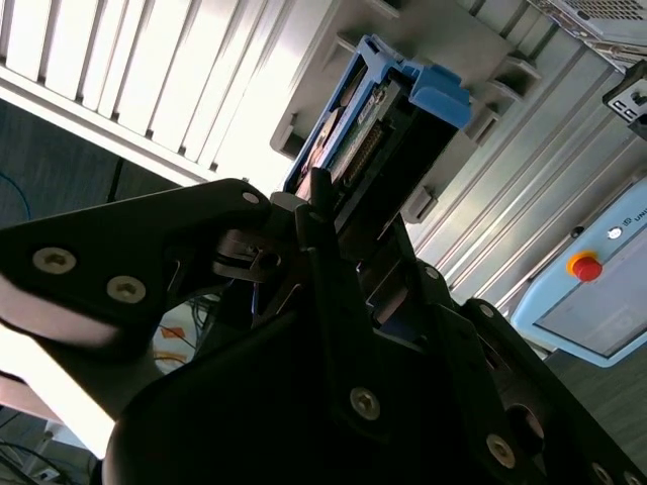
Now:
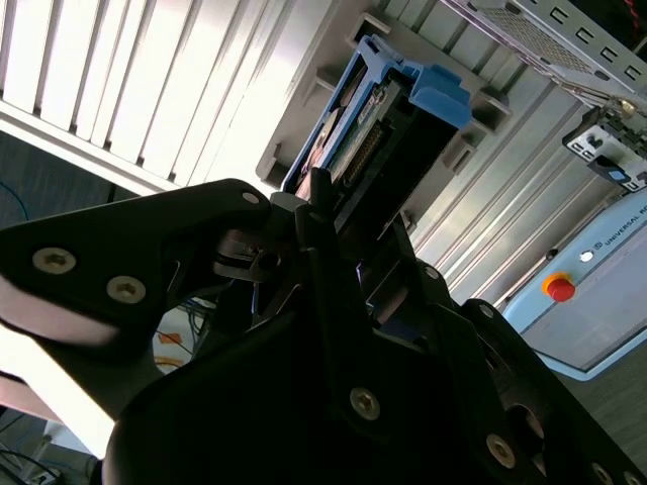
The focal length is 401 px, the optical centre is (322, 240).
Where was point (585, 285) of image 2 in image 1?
[612, 264]
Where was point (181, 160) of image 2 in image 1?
[191, 134]
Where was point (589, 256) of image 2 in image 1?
[618, 232]
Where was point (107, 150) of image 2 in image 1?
[115, 121]
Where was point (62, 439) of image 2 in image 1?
[63, 436]
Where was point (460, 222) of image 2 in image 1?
[482, 199]
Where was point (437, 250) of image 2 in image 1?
[457, 228]
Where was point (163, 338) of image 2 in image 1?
[166, 333]
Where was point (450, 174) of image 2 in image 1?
[473, 146]
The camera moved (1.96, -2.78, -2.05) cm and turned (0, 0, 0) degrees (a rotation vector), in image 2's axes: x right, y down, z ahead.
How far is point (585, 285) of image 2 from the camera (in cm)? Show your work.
In image 1: (612, 264)
Lens distortion: small
Corrected for the turn = (612, 264) rotated by (0, 0, 0) degrees = (612, 264)
Disparity in x = 612 − 585 = 27 px
Pixels from centre = 612 − 322 = 290 px
Depth = (focal length × move right − pixels from centre × move ahead) / disparity = (401 × 1.96 − 290 × (-2.05)) / 27 = (785.96 − (-594.5)) / 27 = 1380.46 / 27 = 51.1 cm
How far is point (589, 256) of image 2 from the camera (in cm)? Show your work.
In image 1: (618, 232)
Lens distortion: small
Corrected for the turn = (618, 232) rotated by (0, 0, 0) degrees = (618, 232)
Disparity in x = 618 − 589 = 29 px
Pixels from centre = 618 − 322 = 296 px
Depth = (focal length × move right − pixels from centre × move ahead) / disparity = (401 × 1.96 − 296 × (-2.05)) / 29 = (785.96 − (-606.8)) / 29 = 1392.76 / 29 = 48.0 cm
